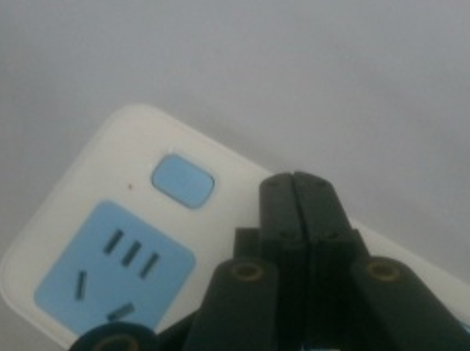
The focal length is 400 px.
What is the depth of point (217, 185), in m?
0.117
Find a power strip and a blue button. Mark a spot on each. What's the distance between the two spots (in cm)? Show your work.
Power strip: at (123, 244), depth ≈ 11.3 cm
Blue button: at (182, 180), depth ≈ 11.8 cm
Difference in the image plane ≈ 2.4 cm
Depth difference = 11.8 - 11.3 = 0.5 cm
Distance = sqrt(difference in the image plane^2 + depth difference^2) = sqrt(2.4^2 + 0.5^2) = 2.5 cm
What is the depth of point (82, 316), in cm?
10.8
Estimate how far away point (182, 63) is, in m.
0.161
